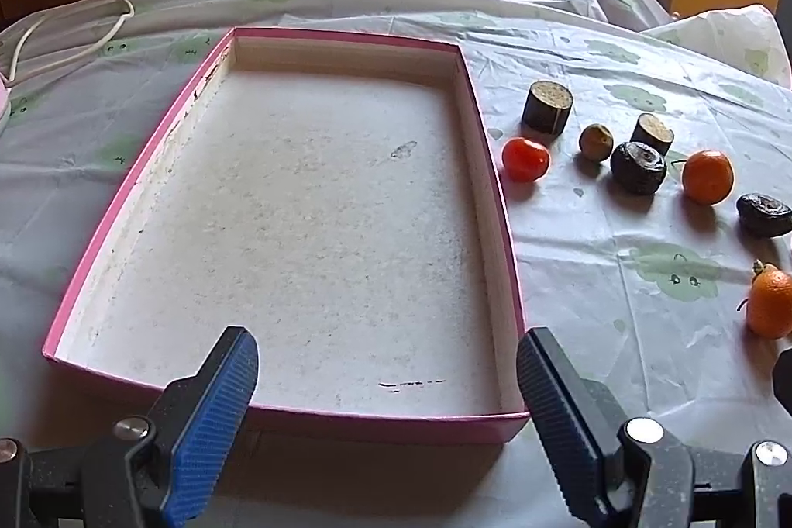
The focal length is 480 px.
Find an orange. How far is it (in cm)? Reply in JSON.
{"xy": [707, 177], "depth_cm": 27.8}
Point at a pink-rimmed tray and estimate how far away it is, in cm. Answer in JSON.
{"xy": [311, 198], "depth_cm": 26.2}
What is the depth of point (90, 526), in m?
0.05
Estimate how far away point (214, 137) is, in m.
0.29
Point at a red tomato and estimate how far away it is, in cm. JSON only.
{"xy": [527, 159], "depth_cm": 28.3}
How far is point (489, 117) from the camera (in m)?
0.35
